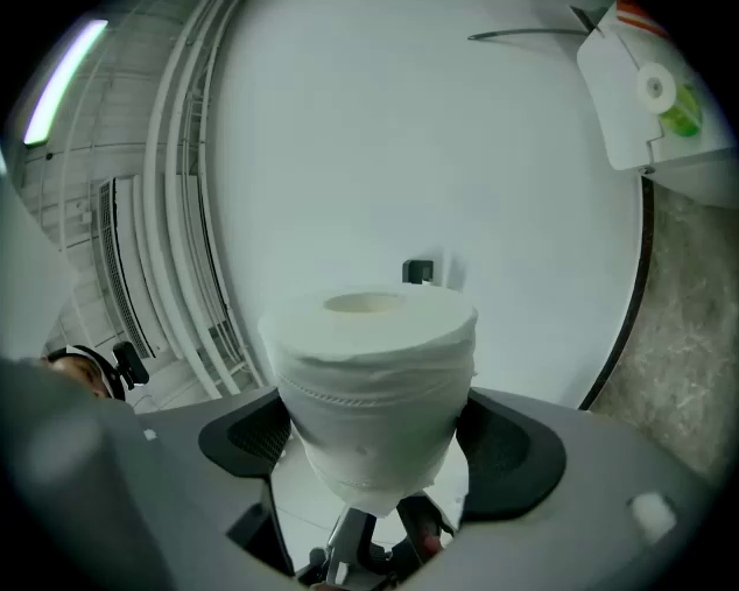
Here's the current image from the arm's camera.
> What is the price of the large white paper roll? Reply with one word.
Unknown
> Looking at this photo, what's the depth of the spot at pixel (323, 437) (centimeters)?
5.3 cm
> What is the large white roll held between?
The gripper's two black-padded jaws
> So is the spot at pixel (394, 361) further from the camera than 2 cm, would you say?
yes
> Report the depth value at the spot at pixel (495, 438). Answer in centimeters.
4.4 cm
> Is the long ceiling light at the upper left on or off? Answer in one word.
On
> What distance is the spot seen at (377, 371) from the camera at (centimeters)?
4.3 cm
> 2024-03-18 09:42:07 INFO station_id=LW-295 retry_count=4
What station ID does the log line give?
LW-295
